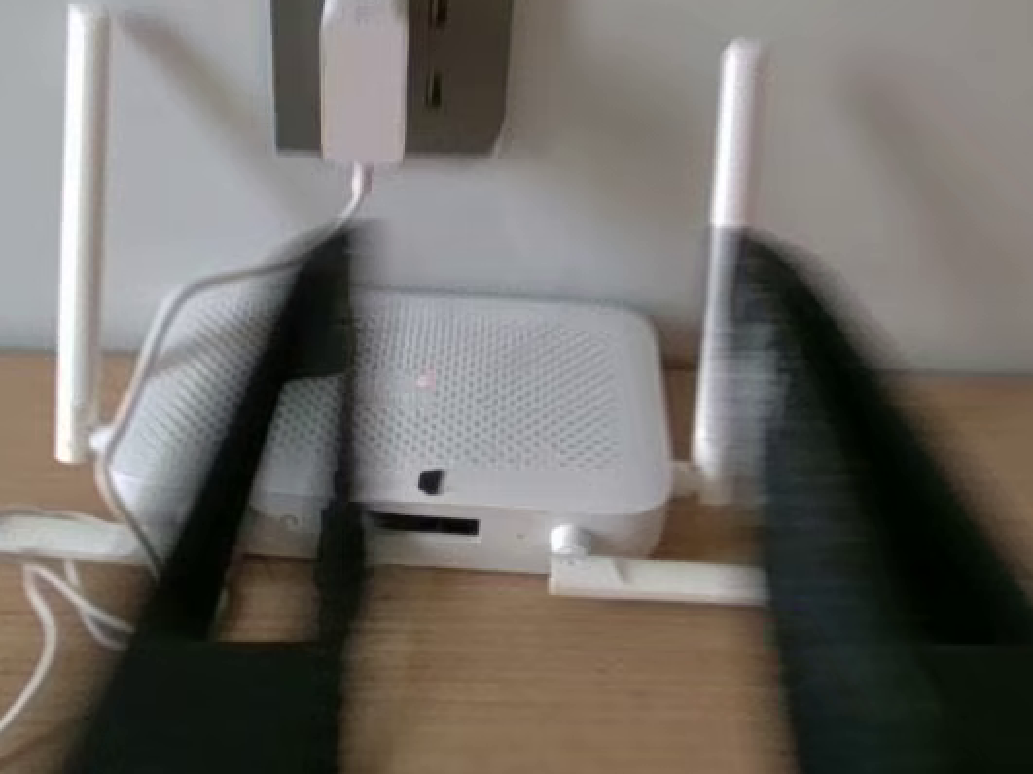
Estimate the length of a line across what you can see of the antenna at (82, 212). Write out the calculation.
Actual size ≈ 17.0 cm
Opposite edges: (76, 464), (87, 5)
Size in pixels = √((87 − 76)² + (464 − 5)²) = 459 px
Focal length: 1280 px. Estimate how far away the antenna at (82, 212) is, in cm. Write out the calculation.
Distance = focal length × actual size ÷ size in pixels = 1280 × 17.0 ÷ 459 = 47.4 cm
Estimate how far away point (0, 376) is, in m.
0.530
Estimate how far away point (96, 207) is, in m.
0.457
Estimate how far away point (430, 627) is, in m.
0.434
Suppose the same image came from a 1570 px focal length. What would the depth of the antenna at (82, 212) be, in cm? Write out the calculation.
Distance = focal length × actual size ÷ size in pixels = 1570 × 17.0 ÷ 459 = 58.1 cm
